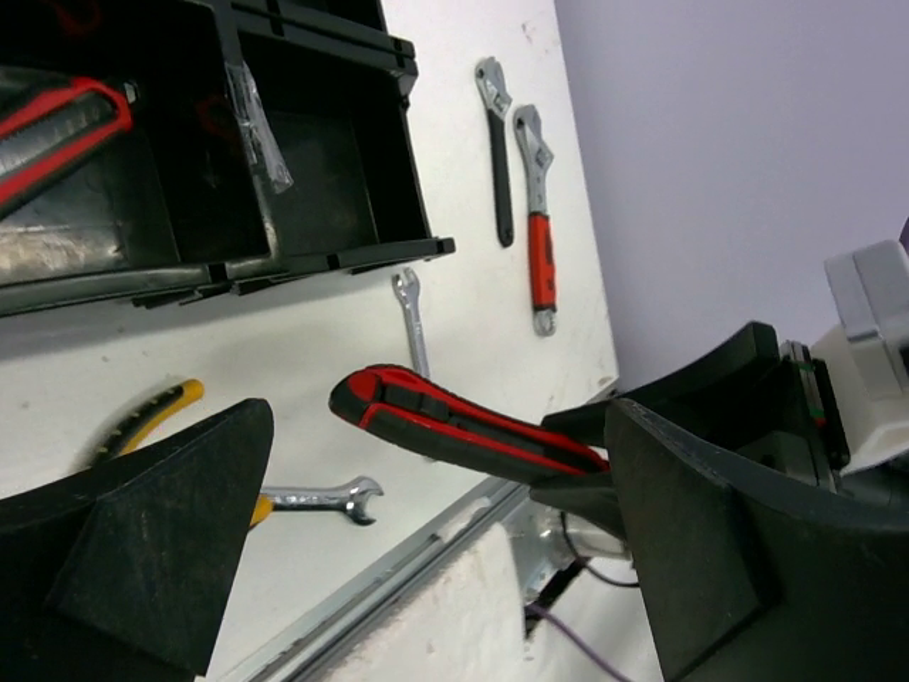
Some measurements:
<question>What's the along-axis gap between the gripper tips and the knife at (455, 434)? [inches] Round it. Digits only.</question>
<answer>2</answer>
